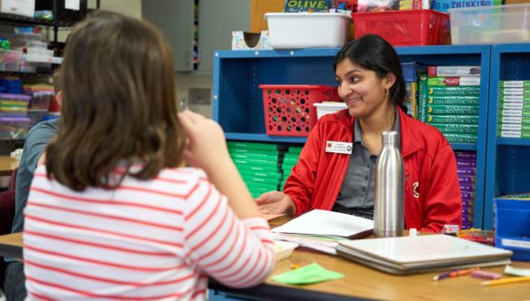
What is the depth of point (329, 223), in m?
1.834
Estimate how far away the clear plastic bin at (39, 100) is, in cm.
470.7
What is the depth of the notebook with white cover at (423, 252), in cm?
146.7
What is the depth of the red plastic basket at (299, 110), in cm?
331.8
